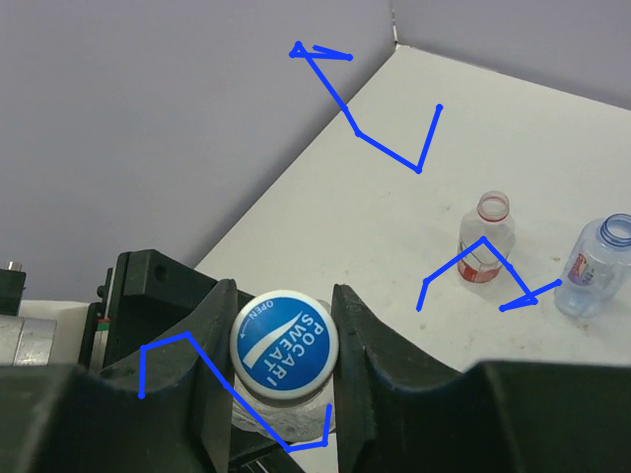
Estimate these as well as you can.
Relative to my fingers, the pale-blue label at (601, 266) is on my right.
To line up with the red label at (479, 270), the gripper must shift right.
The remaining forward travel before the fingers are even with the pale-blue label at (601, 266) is 15.9 cm.
